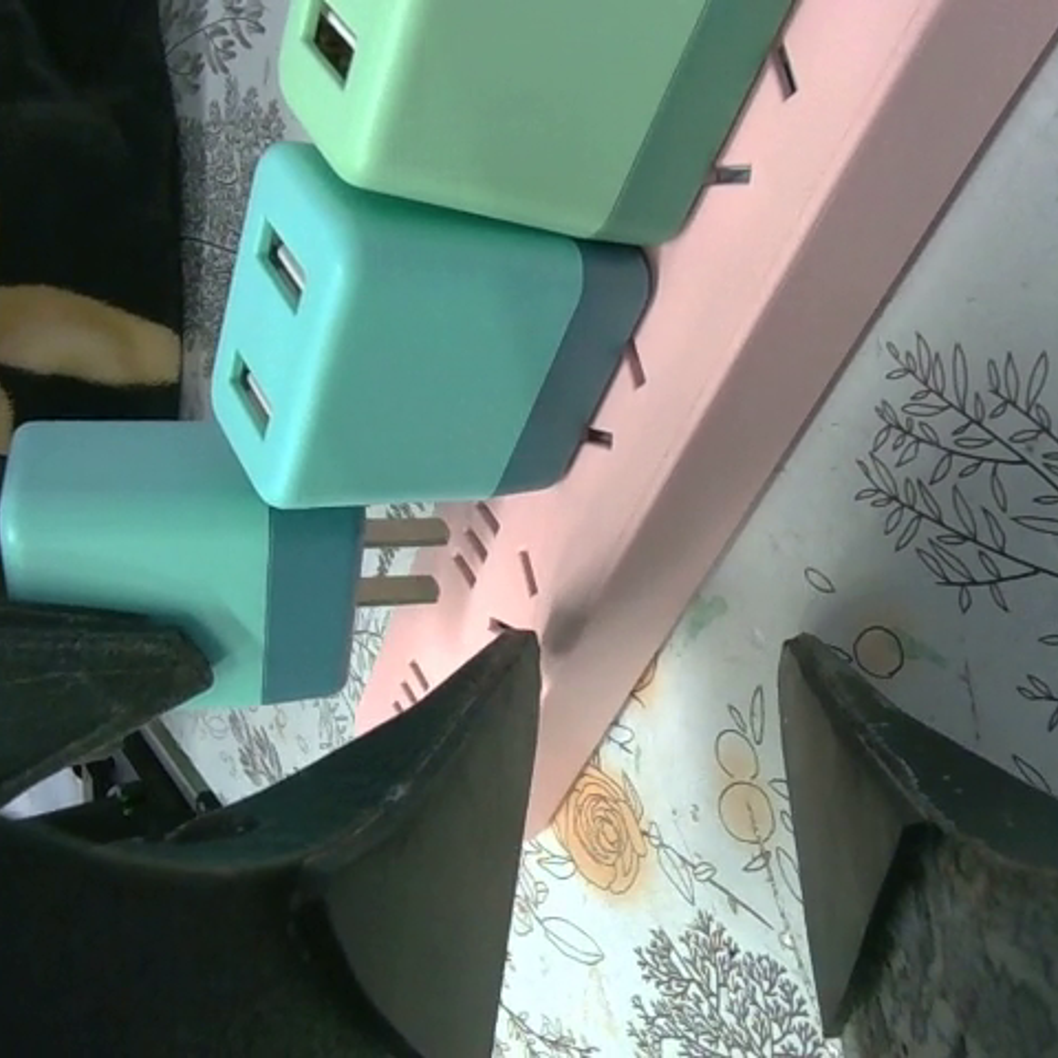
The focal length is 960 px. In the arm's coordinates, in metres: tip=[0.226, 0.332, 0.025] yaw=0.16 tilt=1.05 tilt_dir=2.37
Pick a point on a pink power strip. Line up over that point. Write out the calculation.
Pink power strip: at (580, 560)
Spot straight below the gripper: (740, 639)
Gap right in the image ≈ -0.007 m
Gap up in the image ≈ 0.015 m
Image right, in the arm's axes = (cos(yaw), sin(yaw)) = (cos(0.16), sin(0.16)) = (0.987, 0.159)
Image up, in the arm's axes = (-sin(yaw), cos(yaw)) = (-0.159, 0.987)
Move = gap right × image right + gap up × image up = -0.007 × (0.987, 0.159) + 0.015 × (-0.159, 0.987) = (-0.009, 0.014) m
New position = tip + move = (0.226, 0.332) + (-0.009, 0.014) = (0.217, 0.346) m
Length of the move = √((-0.009)² + 0.014²) = 0.017 m
Lined up to begin with (within 0.02 m)? 0.017 < 0.02, so yes
